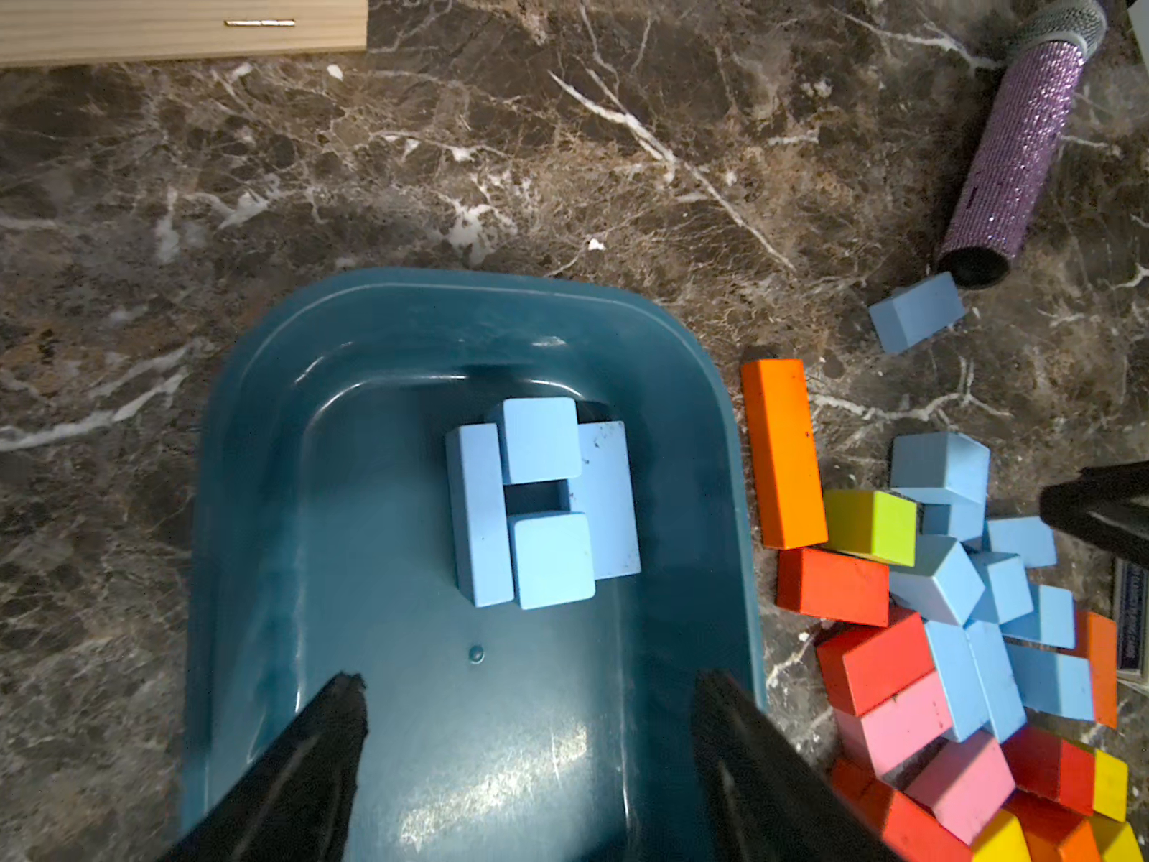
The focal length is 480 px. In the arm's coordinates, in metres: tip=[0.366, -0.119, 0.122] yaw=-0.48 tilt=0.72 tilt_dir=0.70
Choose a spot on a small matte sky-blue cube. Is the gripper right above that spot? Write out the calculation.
Small matte sky-blue cube: at (942, 462)
Where the gripper would land: (438, 604)
Offset right in the image ≈ 0.266 m
Offset up in the image ≈ 0.058 m
Image right, in the arm's axes = (cos(yaw), sin(yaw)) = (cos(-0.48), sin(-0.48)) = (0.887, -0.462)
Image up, in the arm's axes = (-sin(yaw), cos(yaw)) = (0.462, 0.887)
Move = offset right × image right + offset up × image up = 0.266 × (0.887, -0.462) + 0.058 × (0.462, 0.887) = (0.263, -0.071) m
Target = tip + move = (0.366, -0.119) + (0.263, -0.071) = (0.629, -0.190) m
Distance to move = √(0.263² + (-0.071)²) = 0.272 m
Lined up (within 0.02 m)? 0.272 ≥ 0.02, so no
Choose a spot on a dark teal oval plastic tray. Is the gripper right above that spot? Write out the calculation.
Dark teal oval plastic tray: at (526, 756)
Where the gripper would land: (438, 604)
Offset right in the image ≈ 0.038 m
Offset up in the image ≈ -0.057 m
Image right, in the arm's axes = (cos(yaw), sin(yaw)) = (cos(-0.48), sin(-0.48)) = (0.887, -0.462)
Image up, in the arm's axes = (-sin(yaw), cos(yaw)) = (0.462, 0.887)
Move = offset right × image right + offset up × image up = 0.038 × (0.887, -0.462) + (-0.057) × (0.462, 0.887) = (0.007, -0.068) m
Target = tip + move = (0.366, -0.119) + (0.007, -0.068) = (0.373, -0.187) m
Distance to move = √(0.007² + (-0.068)²) = 0.068 m
Lined up (within 0.02 m)? 0.068 ≥ 0.02, so no
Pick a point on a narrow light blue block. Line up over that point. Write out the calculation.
Narrow light blue block: at (472, 444)
Where the gripper would land: (438, 604)
Offset right in the image ≈ 0.007 m
Offset up in the image ≈ 0.056 m
Image right, in the arm's axes = (cos(yaw), sin(yaw)) = (cos(-0.48), sin(-0.48)) = (0.887, -0.462)
Image up, in the arm's axes = (-sin(yaw), cos(yaw)) = (0.462, 0.887)
Move = offset right × image right + offset up × image up = 0.007 × (0.887, -0.462) + 0.056 × (0.462, 0.887) = (0.032, 0.046) m
Target = tip + move = (0.366, -0.119) + (0.032, 0.046) = (0.398, -0.073) m
Distance to move = √(0.032² + 0.046²) = 0.056 m
Lined up before the move (within 0.02 m)? 0.056 ≥ 0.02, so no
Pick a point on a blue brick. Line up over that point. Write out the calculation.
Blue brick: at (597, 495)
Where the gripper would land: (438, 604)
Offset right in the image ≈ 0.064 m
Offset up in the image ≈ 0.040 m
Image right, in the arm's axes = (cos(yaw), sin(yaw)) = (cos(-0.48), sin(-0.48)) = (0.887, -0.462)
Image up, in the arm's axes = (-sin(yaw), cos(yaw)) = (0.462, 0.887)
Move = offset right × image right + offset up × image up = 0.064 × (0.887, -0.462) + 0.040 × (0.462, 0.887) = (0.075, 0.006) m
Target = tip + move = (0.366, -0.119) + (0.075, 0.006) = (0.441, -0.113) m
Distance to move = √(0.075² + 0.006²) = 0.075 m
Lined up before the move (within 0.02 m)? 0.075 ≥ 0.02, so no
